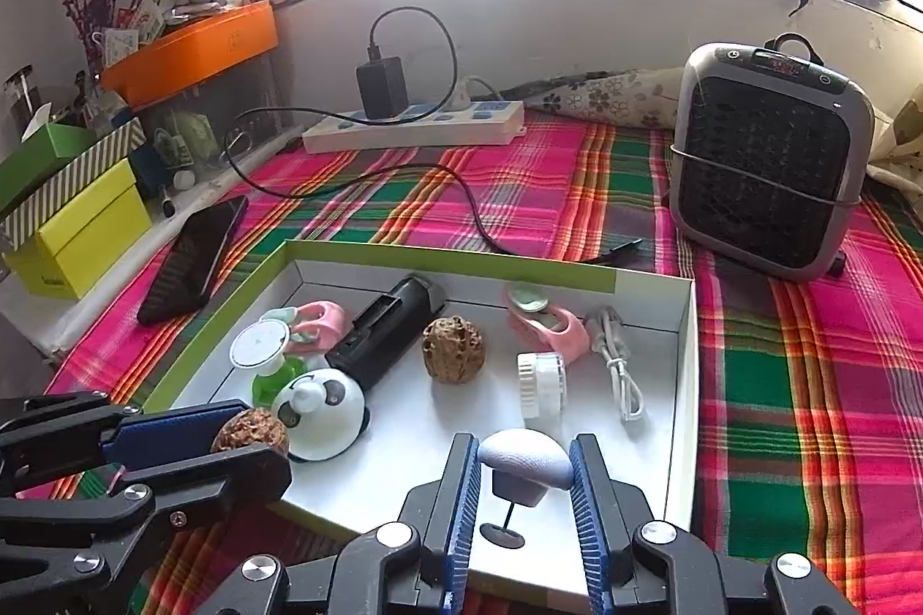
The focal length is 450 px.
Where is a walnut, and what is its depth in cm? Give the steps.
Location: (451, 341)
Edges: (453, 317), (453, 383)
Span in pixels = 383 - 317 = 66 px
True span ~ 2.9 cm
Depth = focal length * true span / span in pixels = 450 * 2.9 / 66 = 19.8 cm
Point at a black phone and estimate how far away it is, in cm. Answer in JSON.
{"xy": [183, 284], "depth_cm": 28.1}
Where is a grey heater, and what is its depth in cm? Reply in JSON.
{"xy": [772, 139], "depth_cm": 19.8}
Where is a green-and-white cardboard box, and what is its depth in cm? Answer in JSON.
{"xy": [354, 492], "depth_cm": 17.2}
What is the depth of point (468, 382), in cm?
20.9
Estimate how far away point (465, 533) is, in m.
0.09
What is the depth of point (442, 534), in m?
0.08
